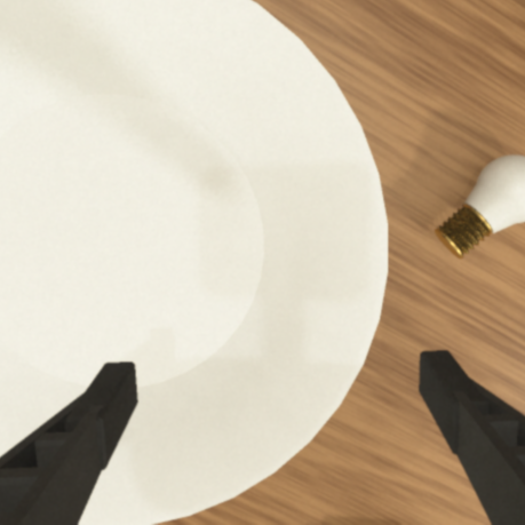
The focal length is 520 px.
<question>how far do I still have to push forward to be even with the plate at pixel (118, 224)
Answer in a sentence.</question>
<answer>The plate at pixel (118, 224) lies ahead of the gripper tips, along the gripper axis, by 50 millimetres.</answer>
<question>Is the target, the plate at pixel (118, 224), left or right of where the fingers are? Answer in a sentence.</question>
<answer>To center on the plate at pixel (118, 224), the arm must translate left.</answer>
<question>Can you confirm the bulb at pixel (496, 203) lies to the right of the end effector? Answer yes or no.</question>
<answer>Yes.</answer>
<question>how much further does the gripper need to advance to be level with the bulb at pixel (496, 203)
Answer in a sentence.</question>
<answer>Along the gripper's pointing direction, the bulb at pixel (496, 203) lies ahead of the fingertips by 38 millimetres.</answer>
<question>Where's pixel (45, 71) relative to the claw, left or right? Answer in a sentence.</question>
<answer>Relative to the end effector, pixel (45, 71) falls on the left.</answer>
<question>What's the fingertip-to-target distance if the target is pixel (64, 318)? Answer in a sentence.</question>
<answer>Distance from the claw tips to pixel (64, 318) is estimated at 88 millimetres.</answer>
